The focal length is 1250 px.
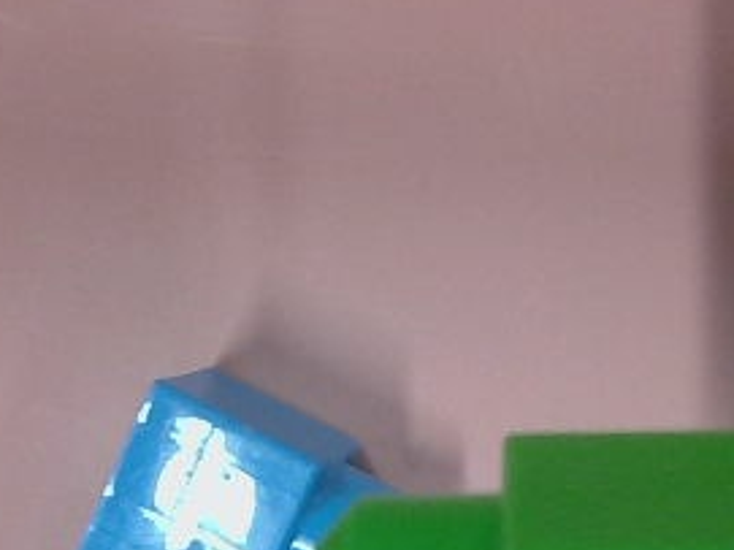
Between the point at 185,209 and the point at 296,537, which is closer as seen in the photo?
the point at 296,537

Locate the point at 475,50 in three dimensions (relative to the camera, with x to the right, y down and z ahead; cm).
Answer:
(2.4, -4.9, 27.2)

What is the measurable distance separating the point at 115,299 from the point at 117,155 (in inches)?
1.28

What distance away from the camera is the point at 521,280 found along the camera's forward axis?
0.884 ft

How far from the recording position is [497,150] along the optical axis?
27.1cm

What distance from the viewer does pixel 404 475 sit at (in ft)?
0.904

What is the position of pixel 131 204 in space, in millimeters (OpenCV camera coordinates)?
(-53, -16, 290)

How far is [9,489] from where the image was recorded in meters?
0.296

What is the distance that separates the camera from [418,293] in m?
0.275

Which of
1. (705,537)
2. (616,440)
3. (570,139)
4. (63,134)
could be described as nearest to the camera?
(705,537)

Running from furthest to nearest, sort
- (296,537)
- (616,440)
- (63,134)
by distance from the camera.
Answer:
(63,134), (296,537), (616,440)

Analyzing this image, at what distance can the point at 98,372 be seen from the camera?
0.956ft

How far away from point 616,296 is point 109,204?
0.380ft

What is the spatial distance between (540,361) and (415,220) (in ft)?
0.135

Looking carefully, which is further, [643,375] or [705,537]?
[643,375]

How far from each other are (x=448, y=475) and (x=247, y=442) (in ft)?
0.163

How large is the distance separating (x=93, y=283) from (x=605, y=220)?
11.6 centimetres

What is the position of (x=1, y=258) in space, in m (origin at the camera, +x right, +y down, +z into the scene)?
(-0.083, -0.004, 0.297)

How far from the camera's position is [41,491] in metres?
0.295

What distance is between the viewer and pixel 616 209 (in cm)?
26.5

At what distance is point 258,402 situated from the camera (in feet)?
0.893

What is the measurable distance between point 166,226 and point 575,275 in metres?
0.093

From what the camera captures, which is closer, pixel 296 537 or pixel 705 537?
pixel 705 537
